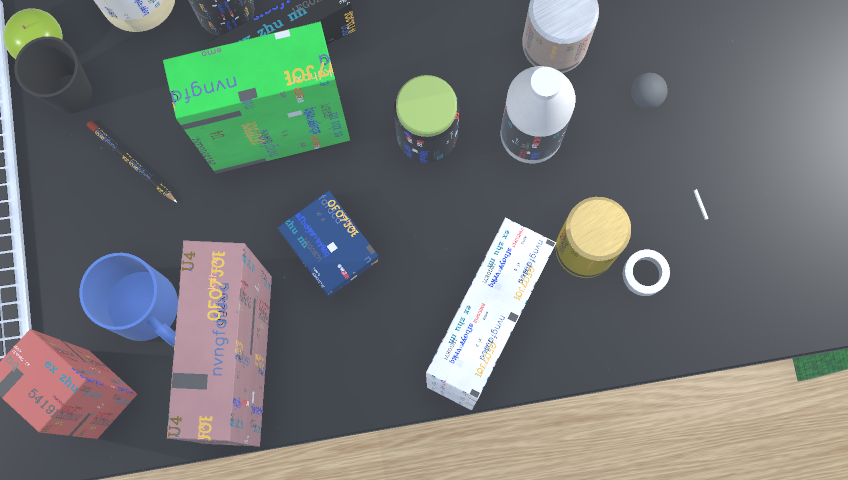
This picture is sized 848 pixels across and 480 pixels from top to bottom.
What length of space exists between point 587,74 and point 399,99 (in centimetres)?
24.9

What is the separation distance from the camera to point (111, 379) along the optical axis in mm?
1321

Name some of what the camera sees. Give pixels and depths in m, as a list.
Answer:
- jar [426, 118]: 1.314 m
- box [219, 345]: 1.185 m

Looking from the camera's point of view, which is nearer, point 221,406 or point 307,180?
point 221,406

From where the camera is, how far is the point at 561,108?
4.203 feet

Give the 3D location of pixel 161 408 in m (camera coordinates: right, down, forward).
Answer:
(-0.284, 0.182, 1.380)

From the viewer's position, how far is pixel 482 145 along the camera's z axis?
56.32 inches

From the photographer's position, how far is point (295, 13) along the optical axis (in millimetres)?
1371

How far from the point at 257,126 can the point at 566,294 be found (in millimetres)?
383

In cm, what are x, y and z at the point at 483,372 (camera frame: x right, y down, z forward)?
(5.5, 12.3, 118.3)

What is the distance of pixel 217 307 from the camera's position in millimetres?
1191

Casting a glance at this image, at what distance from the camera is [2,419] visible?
4.525ft

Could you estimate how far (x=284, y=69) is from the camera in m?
1.21

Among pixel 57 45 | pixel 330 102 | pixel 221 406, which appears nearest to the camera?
pixel 221 406

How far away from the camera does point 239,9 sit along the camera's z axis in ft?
4.59

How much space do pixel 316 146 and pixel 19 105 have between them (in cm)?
34.2

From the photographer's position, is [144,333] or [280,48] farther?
[144,333]

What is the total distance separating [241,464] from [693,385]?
0.74m
